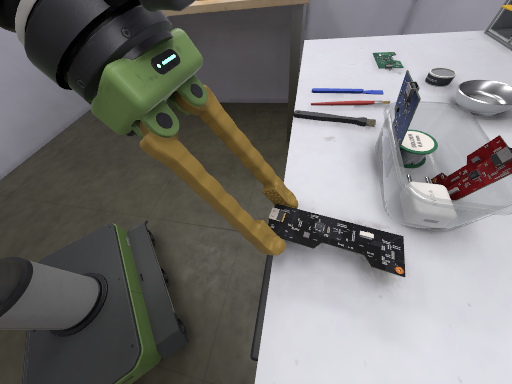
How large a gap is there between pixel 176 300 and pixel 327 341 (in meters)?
0.91

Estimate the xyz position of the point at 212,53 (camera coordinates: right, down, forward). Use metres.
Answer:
(-0.363, -1.157, 1.572)

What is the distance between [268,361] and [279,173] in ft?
3.79

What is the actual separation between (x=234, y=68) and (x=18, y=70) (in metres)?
1.78

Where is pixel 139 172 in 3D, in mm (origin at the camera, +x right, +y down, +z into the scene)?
(-872, -146, 1409)

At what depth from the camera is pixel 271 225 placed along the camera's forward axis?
0.19 meters

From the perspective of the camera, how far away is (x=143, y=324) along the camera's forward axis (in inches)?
25.91

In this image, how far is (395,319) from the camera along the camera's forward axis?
0.526 feet

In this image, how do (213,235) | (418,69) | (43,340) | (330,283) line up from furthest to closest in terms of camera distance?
(213,235)
(43,340)
(418,69)
(330,283)

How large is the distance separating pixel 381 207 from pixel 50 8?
28.6cm

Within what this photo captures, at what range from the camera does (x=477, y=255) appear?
18.3 cm

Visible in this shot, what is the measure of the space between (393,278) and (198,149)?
4.950 ft

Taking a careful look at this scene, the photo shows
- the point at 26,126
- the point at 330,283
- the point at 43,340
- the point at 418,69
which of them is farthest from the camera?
the point at 26,126

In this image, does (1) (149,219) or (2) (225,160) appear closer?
(1) (149,219)

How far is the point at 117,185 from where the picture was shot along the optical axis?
135.0 cm

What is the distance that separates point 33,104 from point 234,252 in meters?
2.25

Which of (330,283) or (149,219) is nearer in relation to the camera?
(330,283)

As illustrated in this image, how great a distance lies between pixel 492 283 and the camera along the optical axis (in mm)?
169

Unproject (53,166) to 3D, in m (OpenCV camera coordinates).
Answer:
(-1.672, -0.211, 1.554)

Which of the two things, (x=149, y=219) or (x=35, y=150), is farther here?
(x=35, y=150)

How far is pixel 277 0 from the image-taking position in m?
0.80

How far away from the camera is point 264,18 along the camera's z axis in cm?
133.0

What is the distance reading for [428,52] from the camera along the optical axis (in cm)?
45.6
